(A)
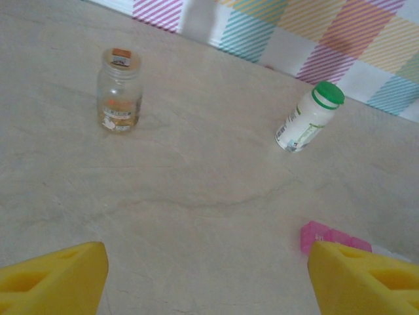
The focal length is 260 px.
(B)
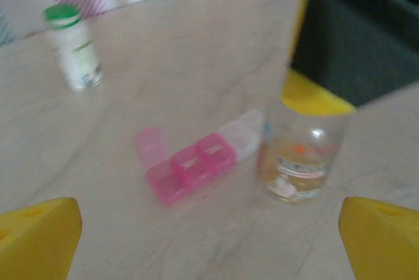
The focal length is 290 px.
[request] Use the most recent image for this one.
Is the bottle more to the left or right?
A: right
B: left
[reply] B
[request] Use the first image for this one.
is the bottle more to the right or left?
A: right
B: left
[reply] A
